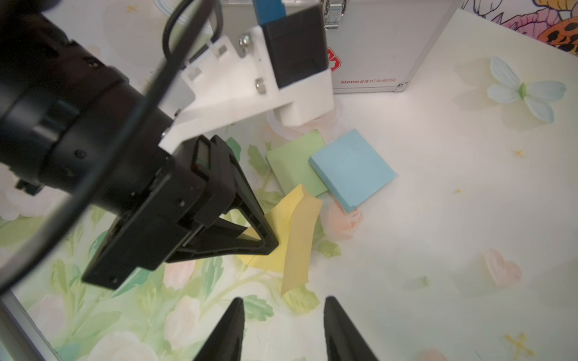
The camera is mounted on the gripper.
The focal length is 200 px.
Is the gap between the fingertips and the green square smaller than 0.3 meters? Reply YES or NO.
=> YES.
